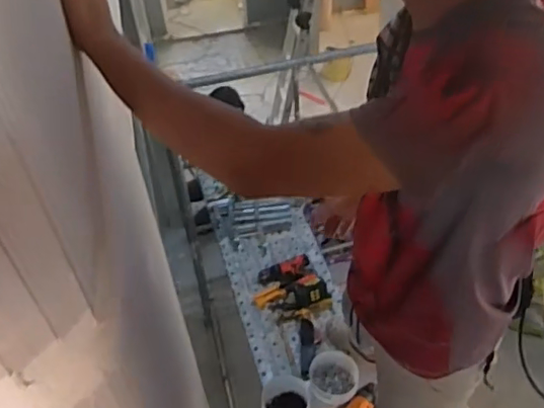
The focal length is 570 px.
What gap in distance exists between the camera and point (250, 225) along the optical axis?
239.5cm

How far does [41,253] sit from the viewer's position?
43.8cm

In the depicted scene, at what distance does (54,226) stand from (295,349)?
1619 millimetres

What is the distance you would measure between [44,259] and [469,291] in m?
0.564

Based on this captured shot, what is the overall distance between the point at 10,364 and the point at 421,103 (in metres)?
0.437

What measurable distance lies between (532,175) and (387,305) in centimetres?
35.5

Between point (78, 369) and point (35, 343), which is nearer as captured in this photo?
point (35, 343)

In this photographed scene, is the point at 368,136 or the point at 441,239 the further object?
the point at 441,239

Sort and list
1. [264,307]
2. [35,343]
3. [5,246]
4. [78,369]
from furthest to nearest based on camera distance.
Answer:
[264,307]
[78,369]
[35,343]
[5,246]

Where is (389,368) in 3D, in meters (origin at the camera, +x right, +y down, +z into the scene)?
(0.228, 0.318, 1.084)

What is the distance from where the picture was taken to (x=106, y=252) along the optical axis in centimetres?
61.3

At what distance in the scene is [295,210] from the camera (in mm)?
2360

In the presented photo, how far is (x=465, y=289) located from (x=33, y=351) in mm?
558

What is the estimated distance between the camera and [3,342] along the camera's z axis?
1.464 ft

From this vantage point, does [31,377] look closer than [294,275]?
Yes

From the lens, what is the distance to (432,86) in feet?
1.830

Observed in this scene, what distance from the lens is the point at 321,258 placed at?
2255 millimetres

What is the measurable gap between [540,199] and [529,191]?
31mm

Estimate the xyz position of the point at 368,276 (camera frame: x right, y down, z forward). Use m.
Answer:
(0.156, 0.118, 0.914)

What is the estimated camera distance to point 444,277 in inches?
31.39

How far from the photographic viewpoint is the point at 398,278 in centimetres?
86.3

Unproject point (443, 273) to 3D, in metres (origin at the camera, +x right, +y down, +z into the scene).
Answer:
(0.241, 0.099, 0.795)

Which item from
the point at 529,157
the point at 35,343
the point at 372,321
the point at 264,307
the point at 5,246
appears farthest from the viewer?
the point at 264,307
